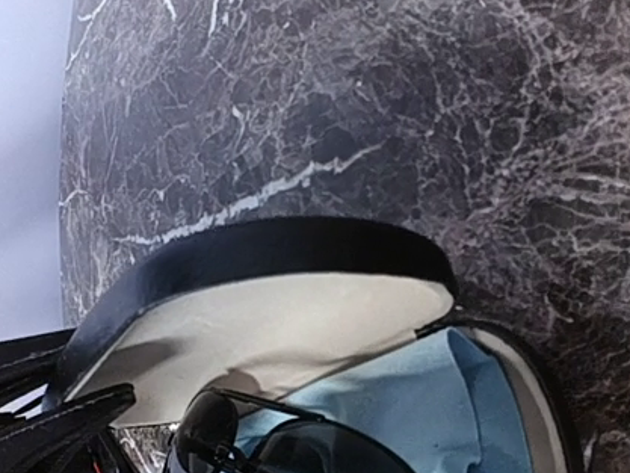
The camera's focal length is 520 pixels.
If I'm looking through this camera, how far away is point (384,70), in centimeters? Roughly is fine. ~14 cm
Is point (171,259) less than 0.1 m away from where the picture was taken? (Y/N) Y
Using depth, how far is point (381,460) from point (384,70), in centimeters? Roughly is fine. ~10 cm
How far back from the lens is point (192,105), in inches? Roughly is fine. ~10 in
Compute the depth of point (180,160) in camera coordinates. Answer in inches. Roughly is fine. ~10 in
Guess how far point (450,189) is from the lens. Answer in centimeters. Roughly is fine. ~13 cm
